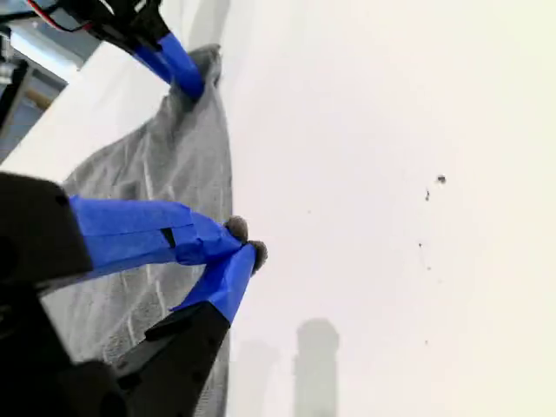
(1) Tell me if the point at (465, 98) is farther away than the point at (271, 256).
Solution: no
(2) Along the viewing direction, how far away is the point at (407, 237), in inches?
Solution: The point at (407, 237) sits about 6 inches away.
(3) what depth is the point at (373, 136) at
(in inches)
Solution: It's about 8 inches away.
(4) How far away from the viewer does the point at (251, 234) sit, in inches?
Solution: Roughly 9 inches from the viewpoint.
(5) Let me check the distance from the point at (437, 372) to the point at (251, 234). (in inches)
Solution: I'd say 5 inches.
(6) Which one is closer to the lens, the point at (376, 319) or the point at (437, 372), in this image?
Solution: The point at (437, 372), I think.
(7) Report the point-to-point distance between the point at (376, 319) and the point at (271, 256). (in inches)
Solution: Approximately 3 inches.
